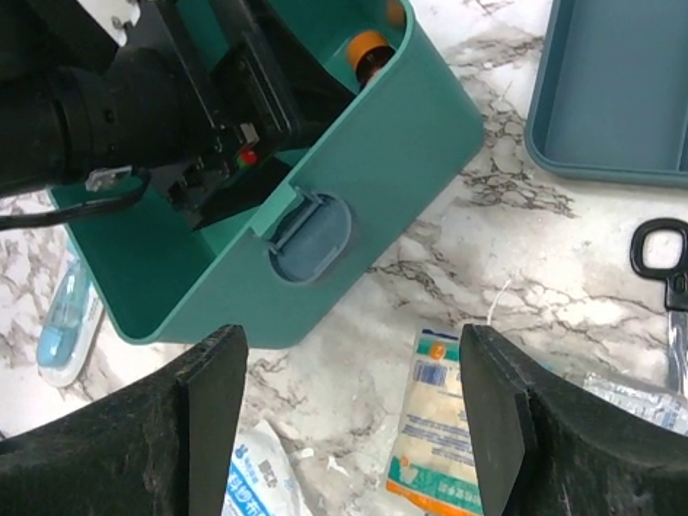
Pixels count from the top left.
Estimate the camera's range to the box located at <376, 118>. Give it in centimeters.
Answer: 26.5 cm.
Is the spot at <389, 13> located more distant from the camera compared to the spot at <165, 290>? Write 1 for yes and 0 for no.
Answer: 0
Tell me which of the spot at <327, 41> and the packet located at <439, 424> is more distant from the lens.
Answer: The spot at <327, 41>.
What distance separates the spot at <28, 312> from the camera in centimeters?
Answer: 55.9 cm.
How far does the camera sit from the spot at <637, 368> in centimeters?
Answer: 28.2 cm.
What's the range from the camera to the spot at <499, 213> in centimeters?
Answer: 33.6 cm.
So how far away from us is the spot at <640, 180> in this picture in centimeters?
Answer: 28.2 cm.
